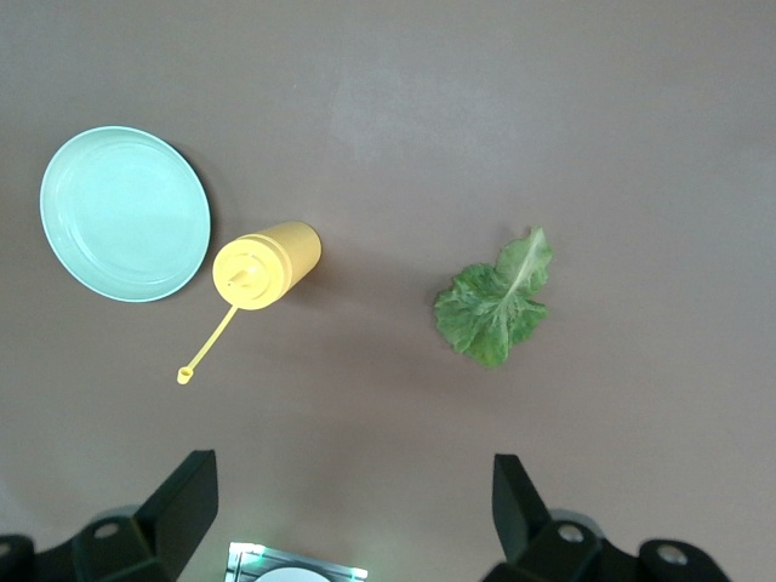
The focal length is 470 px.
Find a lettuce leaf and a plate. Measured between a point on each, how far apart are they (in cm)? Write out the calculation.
Lettuce leaf: pixel (486, 314), depth ≈ 54.5 cm
Plate: pixel (125, 212), depth ≈ 55.1 cm
Offset in the image plane ≈ 44.2 cm
Depth offset = 55.1 - 54.5 = 0.6 cm
Distance = √(offset in the image plane² + depth offset²) = √(44.2² + 0.6²) = 44.2 cm
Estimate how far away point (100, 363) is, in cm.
60.4
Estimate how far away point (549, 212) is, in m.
0.529
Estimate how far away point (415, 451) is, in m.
0.608
